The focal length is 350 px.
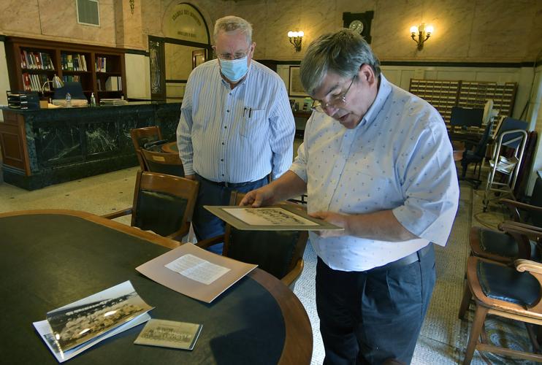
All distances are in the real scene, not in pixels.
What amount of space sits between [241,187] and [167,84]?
7796 mm

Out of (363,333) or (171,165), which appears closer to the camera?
(363,333)

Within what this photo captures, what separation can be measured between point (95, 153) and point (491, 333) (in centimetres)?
526

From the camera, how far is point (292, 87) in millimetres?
9703

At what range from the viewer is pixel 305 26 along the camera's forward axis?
30.1ft

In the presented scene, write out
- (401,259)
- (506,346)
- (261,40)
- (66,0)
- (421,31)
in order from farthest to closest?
(261,40) → (421,31) → (66,0) → (506,346) → (401,259)

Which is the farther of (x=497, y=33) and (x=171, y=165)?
(x=497, y=33)

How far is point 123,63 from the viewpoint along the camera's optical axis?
7484 mm

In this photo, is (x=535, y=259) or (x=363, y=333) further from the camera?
(x=535, y=259)

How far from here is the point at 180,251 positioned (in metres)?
1.38

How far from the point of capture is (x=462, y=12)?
7504 mm

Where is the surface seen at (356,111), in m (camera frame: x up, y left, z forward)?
(0.21, -0.25, 1.02)

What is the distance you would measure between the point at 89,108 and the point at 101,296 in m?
4.66

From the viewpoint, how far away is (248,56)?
6.42ft

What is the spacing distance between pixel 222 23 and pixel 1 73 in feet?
19.2

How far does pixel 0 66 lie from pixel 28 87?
54 centimetres

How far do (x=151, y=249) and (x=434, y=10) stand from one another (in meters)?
8.53

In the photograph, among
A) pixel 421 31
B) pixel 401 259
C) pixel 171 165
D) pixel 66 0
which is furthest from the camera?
pixel 421 31

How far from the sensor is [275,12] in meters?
9.44

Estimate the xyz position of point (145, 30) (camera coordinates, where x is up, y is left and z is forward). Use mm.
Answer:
(3301, 2715, 7598)

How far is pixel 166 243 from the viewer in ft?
4.81

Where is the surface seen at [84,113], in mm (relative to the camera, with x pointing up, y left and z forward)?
(980, 2650, 4977)

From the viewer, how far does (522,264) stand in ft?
5.17
